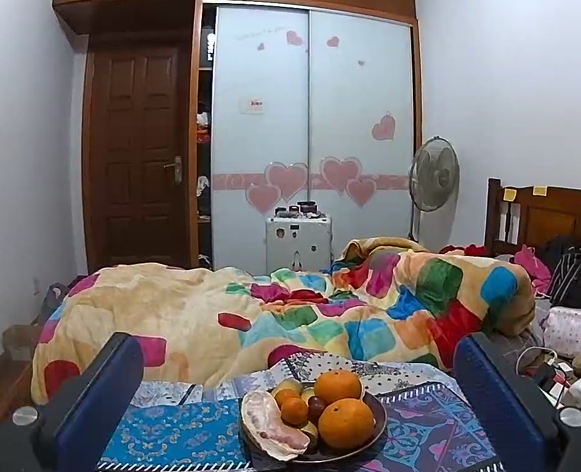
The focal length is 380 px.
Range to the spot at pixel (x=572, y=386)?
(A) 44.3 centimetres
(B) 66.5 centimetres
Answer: B
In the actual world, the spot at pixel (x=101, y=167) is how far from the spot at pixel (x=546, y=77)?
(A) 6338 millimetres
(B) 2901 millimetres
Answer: B
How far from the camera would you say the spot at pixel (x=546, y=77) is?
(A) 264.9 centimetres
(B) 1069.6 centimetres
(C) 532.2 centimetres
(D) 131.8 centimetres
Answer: D
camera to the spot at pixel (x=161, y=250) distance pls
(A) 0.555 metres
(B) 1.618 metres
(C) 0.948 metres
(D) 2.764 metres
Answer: D
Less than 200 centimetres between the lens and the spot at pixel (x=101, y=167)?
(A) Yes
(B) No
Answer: B
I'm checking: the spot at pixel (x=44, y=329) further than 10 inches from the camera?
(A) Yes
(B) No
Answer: A
